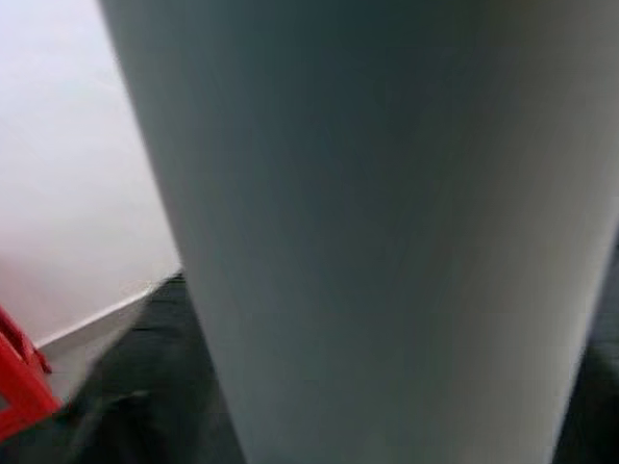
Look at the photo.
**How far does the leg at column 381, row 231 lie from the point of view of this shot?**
Around 4.4 cm.

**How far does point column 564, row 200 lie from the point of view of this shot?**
Around 4.4 cm.

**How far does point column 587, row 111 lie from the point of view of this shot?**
Around 4.1 cm.

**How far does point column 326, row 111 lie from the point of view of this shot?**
Around 4.0 cm.

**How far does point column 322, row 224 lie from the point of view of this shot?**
Around 4.5 cm.

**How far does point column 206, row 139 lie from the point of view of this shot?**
Around 4.5 cm.

